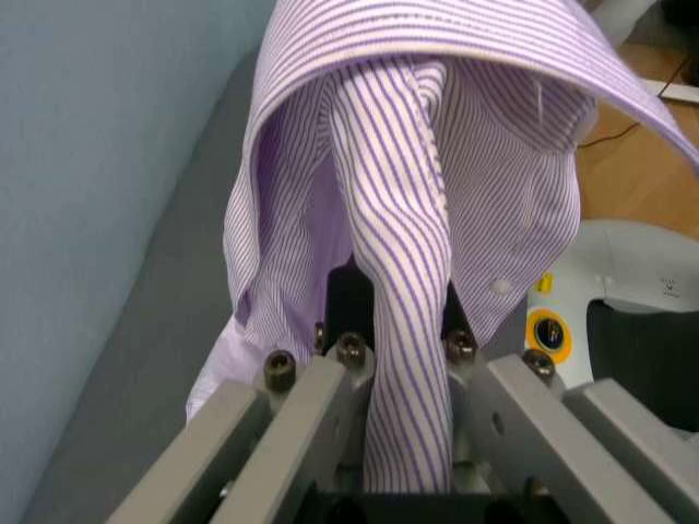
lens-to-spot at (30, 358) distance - 42 centimeters
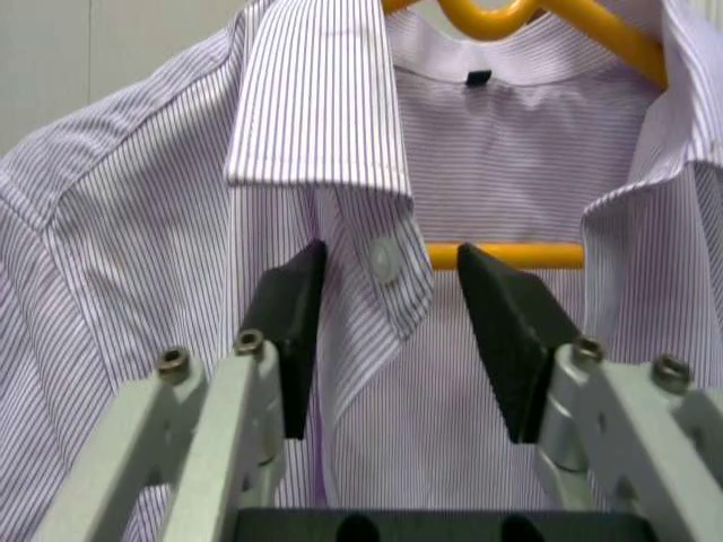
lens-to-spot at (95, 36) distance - 44 centimeters
